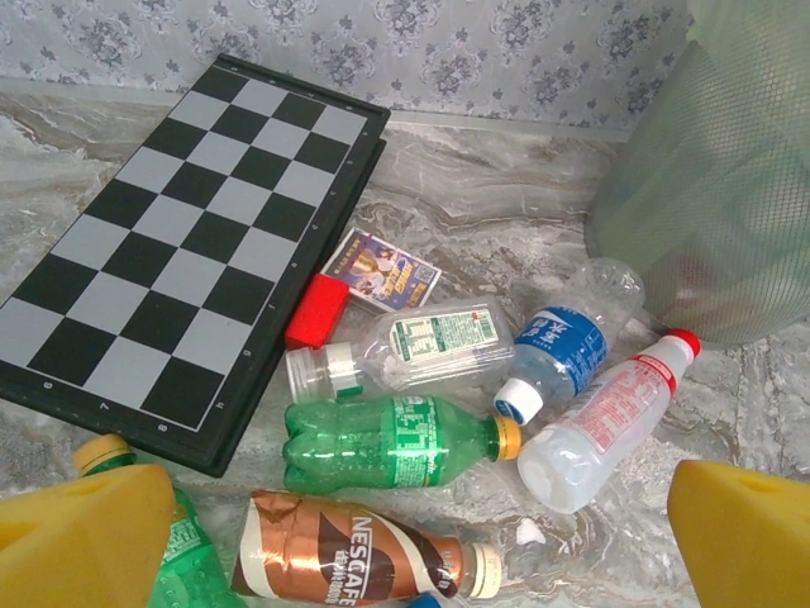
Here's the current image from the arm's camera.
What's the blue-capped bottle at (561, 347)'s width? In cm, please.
My estimate is 6.2 cm.
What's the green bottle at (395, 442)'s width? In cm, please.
My estimate is 5.6 cm.
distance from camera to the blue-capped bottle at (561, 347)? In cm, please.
The blue-capped bottle at (561, 347) sits about 36.1 cm away.
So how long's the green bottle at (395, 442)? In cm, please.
15.9 cm, roughly.
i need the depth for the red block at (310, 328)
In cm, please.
The depth is 37.4 cm.
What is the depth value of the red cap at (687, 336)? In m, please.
Roughly 0.426 m from the viewpoint.
